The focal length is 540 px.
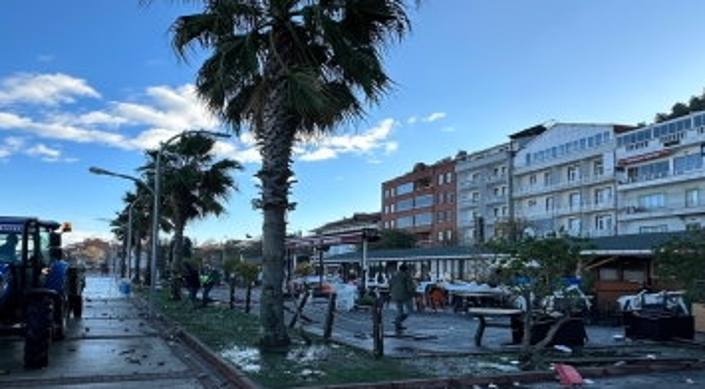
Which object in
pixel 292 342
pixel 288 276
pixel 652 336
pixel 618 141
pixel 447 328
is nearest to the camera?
pixel 292 342

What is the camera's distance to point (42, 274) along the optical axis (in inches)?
424

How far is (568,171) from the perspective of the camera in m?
65.1

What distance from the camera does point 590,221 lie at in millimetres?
61151

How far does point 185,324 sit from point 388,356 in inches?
269

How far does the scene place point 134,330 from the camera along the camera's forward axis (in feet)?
45.1

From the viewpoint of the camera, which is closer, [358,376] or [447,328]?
[358,376]

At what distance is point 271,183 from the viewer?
9.92m

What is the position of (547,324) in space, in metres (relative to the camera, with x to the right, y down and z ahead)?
(3.85, 2.69, 11.44)

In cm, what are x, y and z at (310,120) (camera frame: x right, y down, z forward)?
(-88, -142, 1061)

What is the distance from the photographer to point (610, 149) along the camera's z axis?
6021cm

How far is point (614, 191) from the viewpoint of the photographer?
2326 inches

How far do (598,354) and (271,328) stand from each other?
6.32 m

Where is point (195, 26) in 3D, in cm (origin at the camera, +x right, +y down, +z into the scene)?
(-301, -313, 1012)

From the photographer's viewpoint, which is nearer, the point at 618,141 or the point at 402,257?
the point at 402,257

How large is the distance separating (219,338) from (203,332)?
3.89 ft

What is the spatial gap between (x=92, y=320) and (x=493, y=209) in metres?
63.4

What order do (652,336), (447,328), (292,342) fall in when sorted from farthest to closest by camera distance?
(447,328) → (652,336) → (292,342)

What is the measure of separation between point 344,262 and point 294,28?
39.8 m

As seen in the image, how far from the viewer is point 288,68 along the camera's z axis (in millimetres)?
10041

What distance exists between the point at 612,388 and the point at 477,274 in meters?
23.1

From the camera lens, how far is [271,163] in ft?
32.8

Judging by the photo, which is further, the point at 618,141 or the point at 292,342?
the point at 618,141
